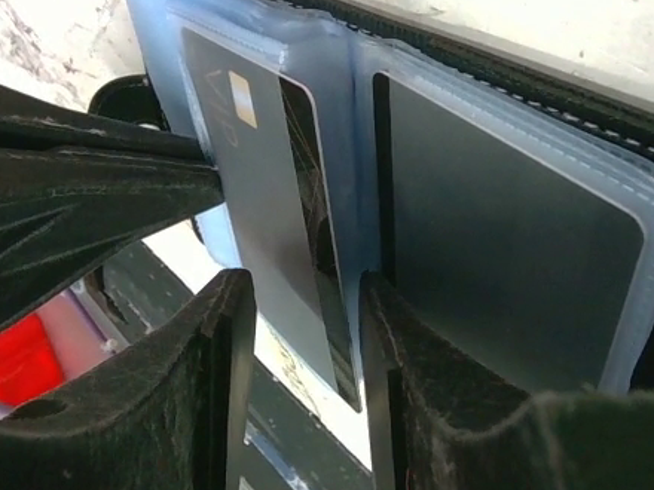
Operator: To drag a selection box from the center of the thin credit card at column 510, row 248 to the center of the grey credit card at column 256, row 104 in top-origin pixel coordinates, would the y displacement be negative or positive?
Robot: Negative
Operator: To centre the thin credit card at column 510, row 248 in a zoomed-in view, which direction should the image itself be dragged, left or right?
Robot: Left
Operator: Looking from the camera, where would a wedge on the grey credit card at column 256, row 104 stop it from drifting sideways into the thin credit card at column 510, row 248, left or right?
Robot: Right
